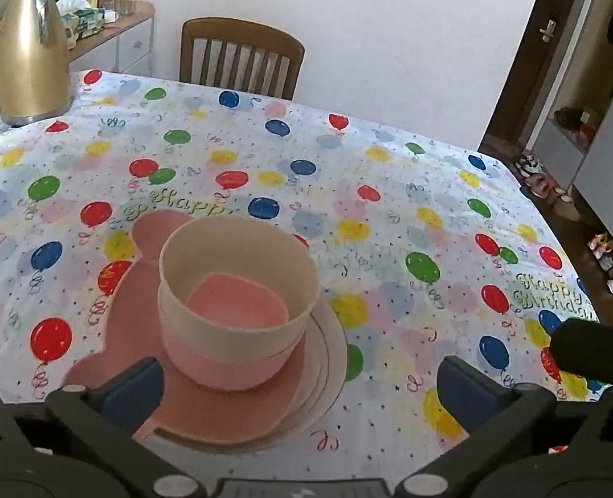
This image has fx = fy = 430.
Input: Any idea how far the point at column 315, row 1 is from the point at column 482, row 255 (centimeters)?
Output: From the point at column 315, row 1 to the point at column 482, row 255 it is 110.6 cm.
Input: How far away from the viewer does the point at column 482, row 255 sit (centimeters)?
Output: Looking through the camera, the point at column 482, row 255 is about 57.1 cm away.
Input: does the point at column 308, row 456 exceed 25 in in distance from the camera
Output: no
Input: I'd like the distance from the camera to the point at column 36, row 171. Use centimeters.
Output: The estimated depth of the point at column 36, row 171 from the camera is 50.7 cm.
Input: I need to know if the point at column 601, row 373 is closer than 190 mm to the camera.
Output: yes
